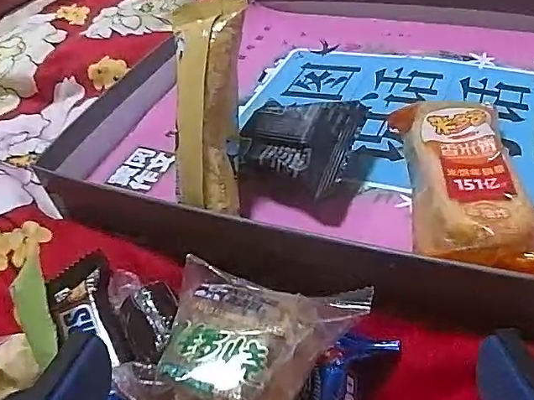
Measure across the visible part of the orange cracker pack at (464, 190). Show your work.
Actual size ≈ 4.1 cm
Endpoints: (411, 201), (518, 181)
Apparent size = √((518 − 411)² + (201 − 181)²) = 109 px
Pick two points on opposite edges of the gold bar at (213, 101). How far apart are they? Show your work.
Actual size ≈ 2.6 cm
Endpoints: (176, 100), (237, 102)
Apparent size = √((237 − 176)² + (102 − 100)²) = 61 px
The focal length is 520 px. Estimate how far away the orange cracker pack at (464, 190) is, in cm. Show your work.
Distance = focal length × actual size ÷ apparent size = 520 × 4.1 ÷ 109 = 19.6 cm
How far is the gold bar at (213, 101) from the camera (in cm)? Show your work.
Distance = focal length × actual size ÷ apparent size = 520 × 2.6 ÷ 61 = 22.2 cm
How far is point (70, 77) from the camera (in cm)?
35.3
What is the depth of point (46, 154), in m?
0.24
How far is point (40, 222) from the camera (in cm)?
23.4
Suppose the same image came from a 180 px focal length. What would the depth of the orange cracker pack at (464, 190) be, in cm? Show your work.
Distance = focal length × actual size ÷ apparent size = 180 × 4.1 ÷ 109 = 6.8 cm
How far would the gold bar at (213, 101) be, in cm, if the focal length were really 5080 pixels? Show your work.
Distance = focal length × actual size ÷ apparent size = 5080 × 2.6 ÷ 61 = 216.5 cm
